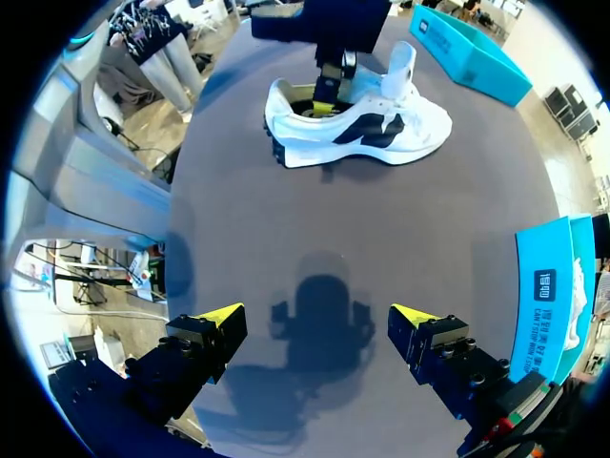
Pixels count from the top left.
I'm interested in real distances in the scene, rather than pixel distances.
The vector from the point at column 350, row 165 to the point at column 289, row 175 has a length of 0.090m.
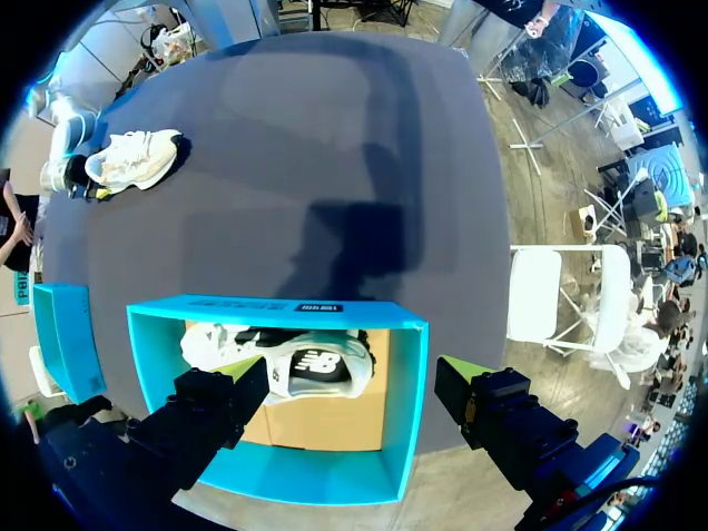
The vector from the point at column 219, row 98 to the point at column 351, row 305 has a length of 0.499m.
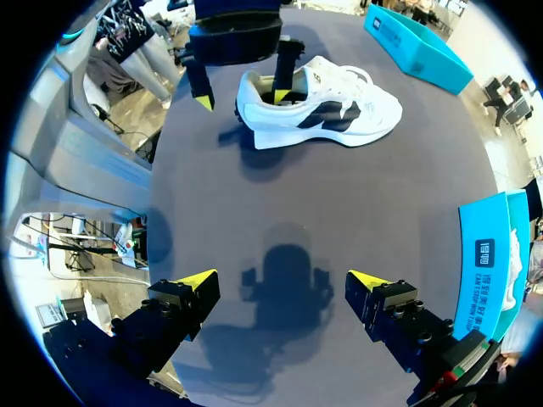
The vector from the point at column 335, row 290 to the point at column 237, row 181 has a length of 0.226m.
